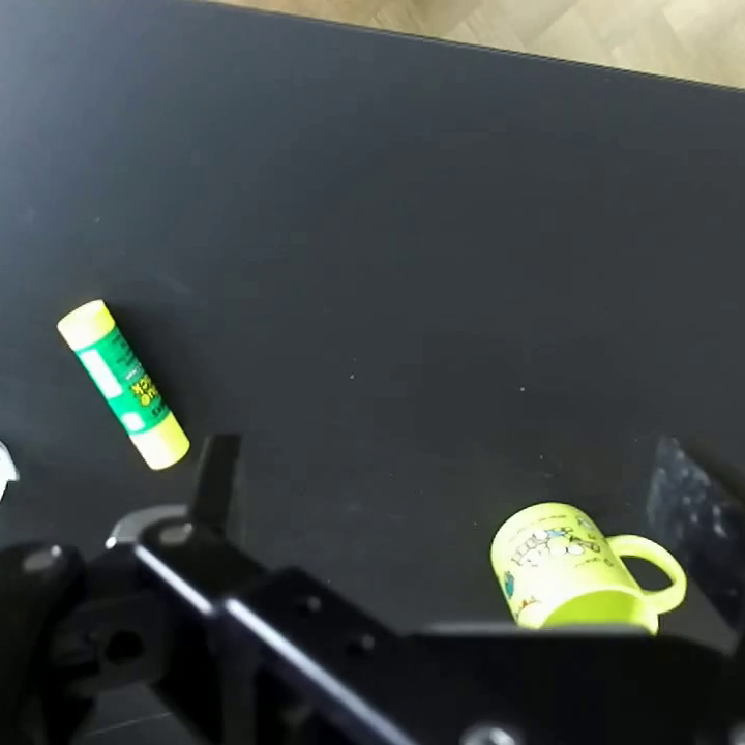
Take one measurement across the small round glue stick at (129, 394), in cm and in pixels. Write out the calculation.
Actual size ≈ 11.7 cm
Edges: (76, 309), (173, 464)
Apparent size = sqrt((173 - 76)^2 + (464 - 309)^2) = 183 px
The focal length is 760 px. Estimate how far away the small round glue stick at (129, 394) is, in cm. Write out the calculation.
Depth = focal length * actual size / apparent size = 760 * 11.7 / 183 = 48.6 cm
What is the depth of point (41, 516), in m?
0.542
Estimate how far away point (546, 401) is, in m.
0.534
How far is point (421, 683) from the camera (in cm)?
7.6
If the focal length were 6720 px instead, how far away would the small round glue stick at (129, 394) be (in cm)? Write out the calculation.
Depth = focal length * actual size / apparent size = 6720 * 11.7 / 183 = 429.6 cm
